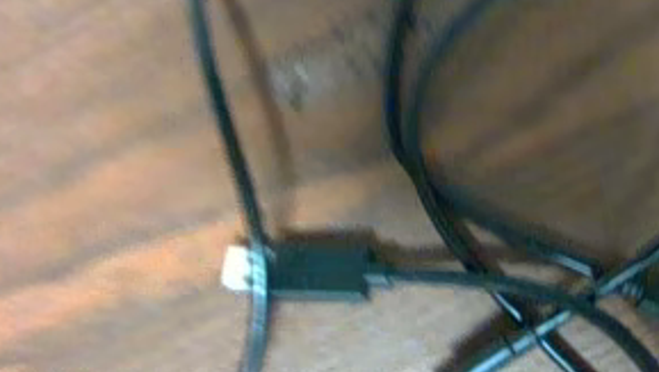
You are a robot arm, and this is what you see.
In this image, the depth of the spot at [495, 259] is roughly 19.2 centimeters.
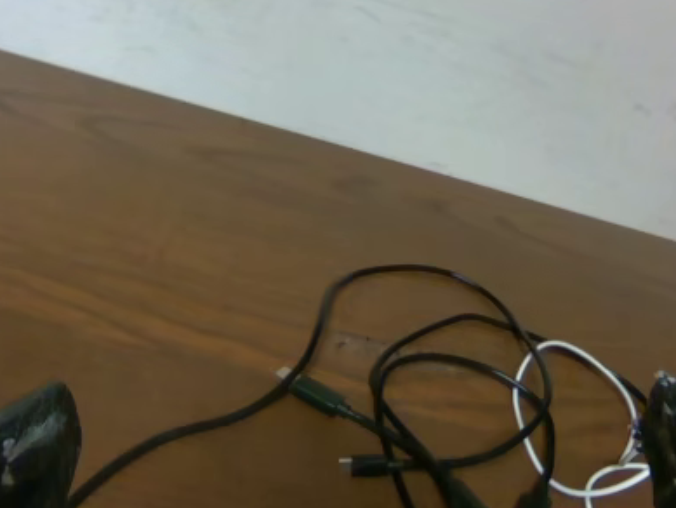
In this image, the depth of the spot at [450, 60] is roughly 55.4 centimeters.
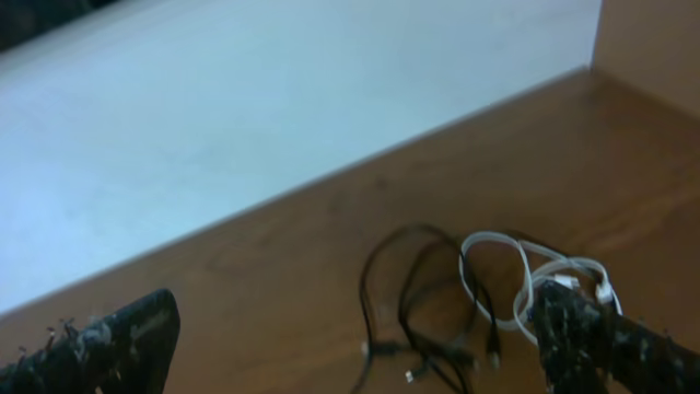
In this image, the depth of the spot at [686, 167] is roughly 47.2 centimeters.
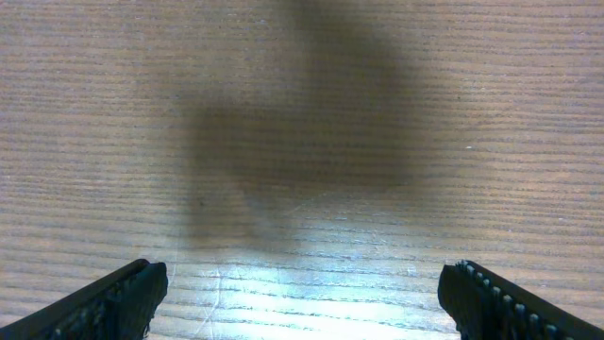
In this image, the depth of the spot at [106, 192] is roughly 15.2 centimeters.
